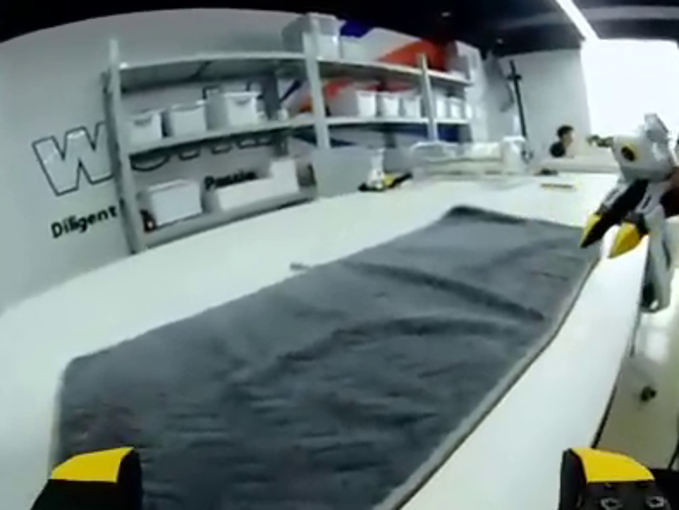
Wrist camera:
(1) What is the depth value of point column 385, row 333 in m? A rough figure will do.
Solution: 0.3
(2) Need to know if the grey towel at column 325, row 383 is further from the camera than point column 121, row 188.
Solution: No.
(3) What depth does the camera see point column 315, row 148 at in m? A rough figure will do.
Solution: 3.4
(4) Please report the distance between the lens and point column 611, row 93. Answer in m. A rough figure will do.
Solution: 4.0
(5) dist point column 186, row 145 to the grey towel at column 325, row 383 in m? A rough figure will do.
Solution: 2.9
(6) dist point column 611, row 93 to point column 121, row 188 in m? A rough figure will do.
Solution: 6.2
